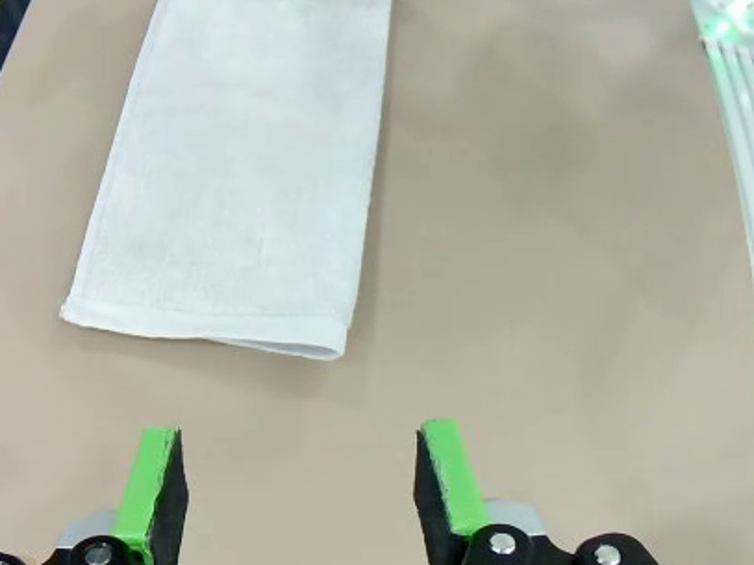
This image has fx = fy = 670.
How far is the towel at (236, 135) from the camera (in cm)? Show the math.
True size ≈ 18.1 cm
Edges: (118, 120), (375, 154)
Apparent size = √((375 - 118)² + (154 - 120)²) = 259 px
Depth = focal length · true size / apparent size = 670 · 18.1 / 259 = 46.8 cm
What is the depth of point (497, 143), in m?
0.468
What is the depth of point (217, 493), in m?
0.372
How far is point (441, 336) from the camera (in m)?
0.414
